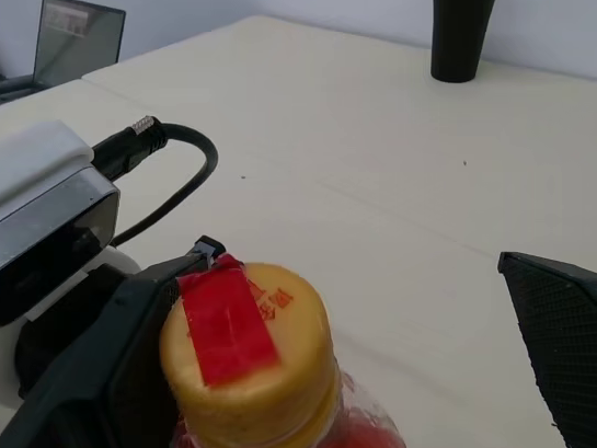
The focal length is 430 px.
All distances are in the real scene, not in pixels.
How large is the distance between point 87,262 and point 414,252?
10.36 inches

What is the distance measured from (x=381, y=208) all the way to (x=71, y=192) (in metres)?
0.310

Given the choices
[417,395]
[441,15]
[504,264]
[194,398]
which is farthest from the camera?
[441,15]

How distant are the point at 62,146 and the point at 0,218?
25 millimetres

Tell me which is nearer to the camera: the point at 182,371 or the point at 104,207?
the point at 182,371

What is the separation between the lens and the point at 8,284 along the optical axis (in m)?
0.111

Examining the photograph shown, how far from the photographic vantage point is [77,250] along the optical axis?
0.428 feet

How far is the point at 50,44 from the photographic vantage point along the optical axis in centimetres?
101.9

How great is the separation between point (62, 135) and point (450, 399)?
237 mm

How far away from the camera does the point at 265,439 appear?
0.230ft

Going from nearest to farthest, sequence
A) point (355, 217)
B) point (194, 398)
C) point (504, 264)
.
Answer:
point (194, 398), point (504, 264), point (355, 217)

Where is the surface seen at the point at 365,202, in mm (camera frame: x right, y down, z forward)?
(62, -21, 404)

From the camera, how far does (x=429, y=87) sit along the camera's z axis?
589 mm

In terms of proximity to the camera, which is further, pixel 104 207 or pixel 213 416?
pixel 104 207

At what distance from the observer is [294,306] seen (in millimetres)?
75

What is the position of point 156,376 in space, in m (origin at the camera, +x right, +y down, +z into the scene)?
(-0.022, 0.024, 0.069)

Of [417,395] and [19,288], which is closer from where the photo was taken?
[19,288]

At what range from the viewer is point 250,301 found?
0.248 feet

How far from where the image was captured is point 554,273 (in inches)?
3.18

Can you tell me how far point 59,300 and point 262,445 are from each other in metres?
0.108

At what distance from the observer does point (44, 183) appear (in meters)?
0.114

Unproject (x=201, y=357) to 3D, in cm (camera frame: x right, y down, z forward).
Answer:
(-1.6, 2.1, 6.9)

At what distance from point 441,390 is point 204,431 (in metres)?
0.220
